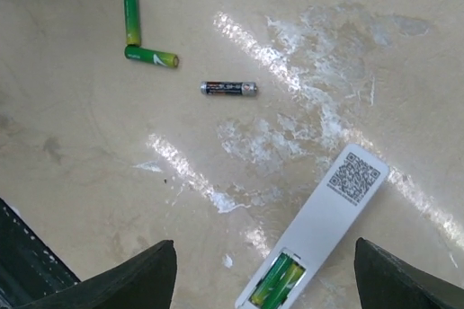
Question: To grasp the black-on-white QR label near column 356, row 176, what opening width is needed, in cm?
Answer: about 2.4 centimeters

Question: Find the real distance, not the image one, between the black-on-white QR label near column 356, row 176 and the dark battery near column 210, row 87. [cm]
Answer: about 12.8 centimeters

